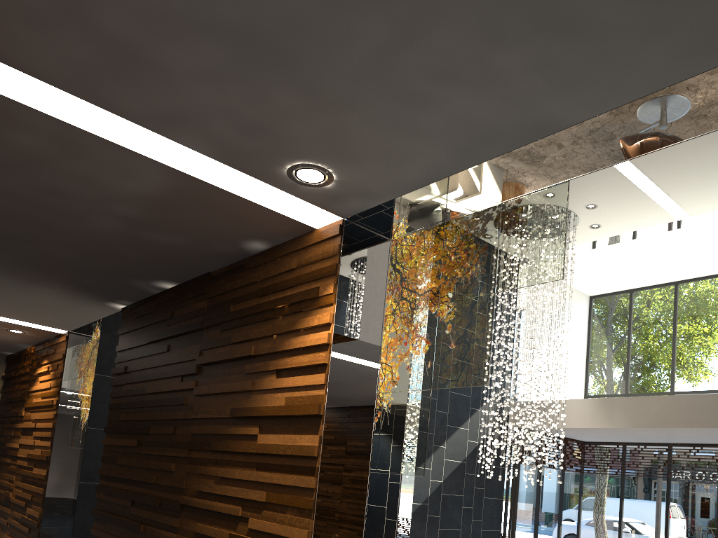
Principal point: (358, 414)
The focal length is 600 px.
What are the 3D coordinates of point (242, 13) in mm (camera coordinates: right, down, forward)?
(-309, -1060, 1599)

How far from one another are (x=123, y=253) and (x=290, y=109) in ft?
6.48

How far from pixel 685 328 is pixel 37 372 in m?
10.9

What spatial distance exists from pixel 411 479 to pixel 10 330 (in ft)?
18.6

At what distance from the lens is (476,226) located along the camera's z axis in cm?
383

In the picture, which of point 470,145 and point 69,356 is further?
point 69,356

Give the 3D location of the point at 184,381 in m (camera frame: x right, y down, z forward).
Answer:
(-1.11, -0.21, 3.85)

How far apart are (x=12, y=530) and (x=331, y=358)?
5.51 meters

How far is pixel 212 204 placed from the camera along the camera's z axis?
2796mm

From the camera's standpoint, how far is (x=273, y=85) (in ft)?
6.19

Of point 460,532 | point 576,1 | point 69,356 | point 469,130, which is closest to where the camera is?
point 576,1

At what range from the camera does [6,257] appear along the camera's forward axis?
12.7ft

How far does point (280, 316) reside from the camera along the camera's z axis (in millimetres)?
3088

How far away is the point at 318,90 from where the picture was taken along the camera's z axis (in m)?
1.89

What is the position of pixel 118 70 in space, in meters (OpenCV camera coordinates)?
(-0.75, -1.07, 1.88)

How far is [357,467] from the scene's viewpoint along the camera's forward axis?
2.84m

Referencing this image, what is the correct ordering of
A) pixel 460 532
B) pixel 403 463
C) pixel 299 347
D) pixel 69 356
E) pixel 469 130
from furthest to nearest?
1. pixel 460 532
2. pixel 69 356
3. pixel 403 463
4. pixel 299 347
5. pixel 469 130

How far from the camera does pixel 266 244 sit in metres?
3.22

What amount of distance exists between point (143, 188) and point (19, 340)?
16.7 feet

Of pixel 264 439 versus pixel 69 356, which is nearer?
pixel 264 439

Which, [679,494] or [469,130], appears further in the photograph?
[679,494]

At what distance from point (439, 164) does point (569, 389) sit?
35.7 feet

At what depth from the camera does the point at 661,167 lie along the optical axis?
7769mm
